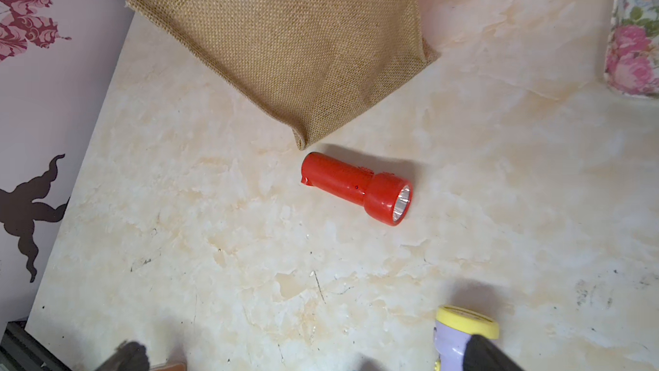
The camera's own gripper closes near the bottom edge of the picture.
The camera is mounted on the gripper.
The Euclidean distance from the gripper fingertips to the red flashlight is 0.227 m.
